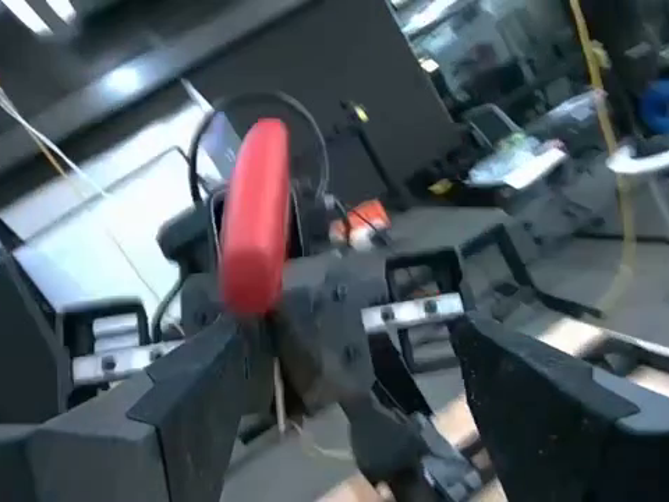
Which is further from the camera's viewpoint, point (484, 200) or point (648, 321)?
point (484, 200)

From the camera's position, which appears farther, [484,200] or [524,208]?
[524,208]

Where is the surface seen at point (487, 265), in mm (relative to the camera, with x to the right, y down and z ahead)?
(1002, 97, 3033)

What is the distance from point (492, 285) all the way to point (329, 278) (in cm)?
280.8

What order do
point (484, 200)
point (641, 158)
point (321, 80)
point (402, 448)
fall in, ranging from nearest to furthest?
1. point (402, 448)
2. point (641, 158)
3. point (484, 200)
4. point (321, 80)

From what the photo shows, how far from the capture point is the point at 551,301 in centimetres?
234.8

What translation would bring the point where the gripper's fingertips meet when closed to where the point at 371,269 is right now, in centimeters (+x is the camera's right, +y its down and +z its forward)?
(1.2, -1.0, 10.0)

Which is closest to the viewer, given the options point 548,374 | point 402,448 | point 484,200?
point 548,374

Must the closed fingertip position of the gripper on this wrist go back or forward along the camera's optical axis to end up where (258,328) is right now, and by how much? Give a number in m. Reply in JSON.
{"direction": "forward", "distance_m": 0.025}

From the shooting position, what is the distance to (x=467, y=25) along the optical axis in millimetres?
3450

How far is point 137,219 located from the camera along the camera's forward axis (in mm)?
2644

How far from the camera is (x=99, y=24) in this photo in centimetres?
275.4

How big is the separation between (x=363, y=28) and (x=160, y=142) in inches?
62.06

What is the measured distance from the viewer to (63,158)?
8.971 feet

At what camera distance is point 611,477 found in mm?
60

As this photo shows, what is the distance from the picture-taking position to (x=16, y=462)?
0.034 metres

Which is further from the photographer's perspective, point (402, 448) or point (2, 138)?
point (2, 138)

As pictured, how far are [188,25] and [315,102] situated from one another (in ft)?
3.118

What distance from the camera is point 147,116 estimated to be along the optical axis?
2.874m

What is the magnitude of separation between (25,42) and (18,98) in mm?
346

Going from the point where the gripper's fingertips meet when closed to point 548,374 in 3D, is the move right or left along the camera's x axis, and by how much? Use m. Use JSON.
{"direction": "right", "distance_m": 0.029}

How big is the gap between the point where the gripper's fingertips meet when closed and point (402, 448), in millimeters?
516

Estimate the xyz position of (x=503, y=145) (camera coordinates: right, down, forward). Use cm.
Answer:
(86.8, -54.2, 236.9)

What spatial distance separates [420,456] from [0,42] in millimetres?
3360

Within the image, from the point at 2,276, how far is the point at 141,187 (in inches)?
34.63

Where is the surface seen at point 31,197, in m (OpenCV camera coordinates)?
(-1.960, -0.347, 2.793)

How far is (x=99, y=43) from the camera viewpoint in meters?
2.759
